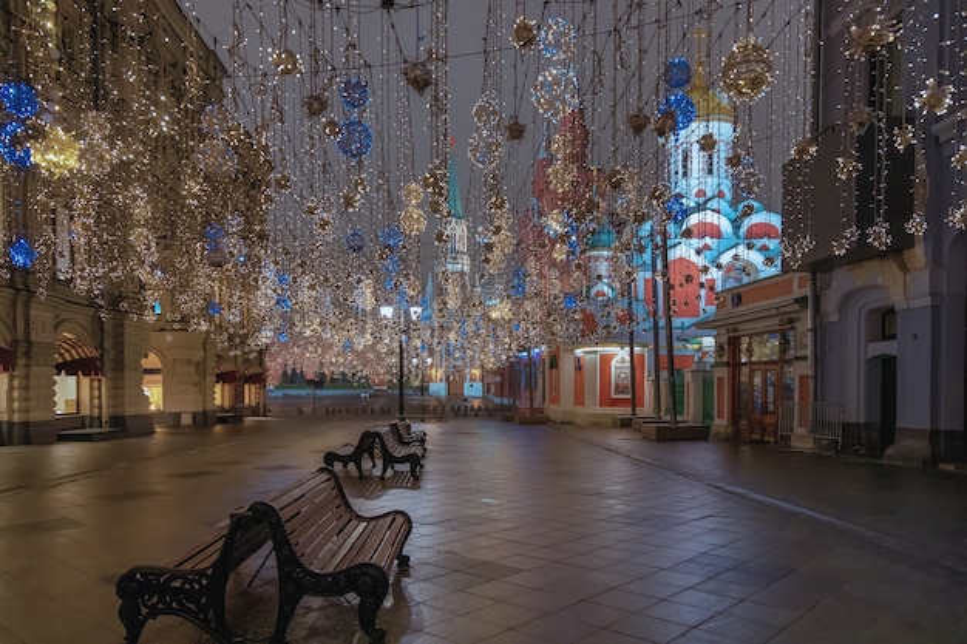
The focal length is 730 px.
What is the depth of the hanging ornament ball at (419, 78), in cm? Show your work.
Endpoints: (420, 61), (420, 95)
Actual size ≈ 35.0 cm
Size in the image = 95 − 61 = 34 px
Depth = focal length × actual size ÷ size in the image = 730 × 35.0 ÷ 34 = 751.5 cm
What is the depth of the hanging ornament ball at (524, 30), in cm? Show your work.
Endpoints: (523, 15), (523, 50)
Actual size ≈ 33.4 cm
Size in the image = 50 − 15 = 35 px
Depth = focal length × actual size ÷ size in the image = 730 × 33.4 ÷ 35 = 696.6 cm
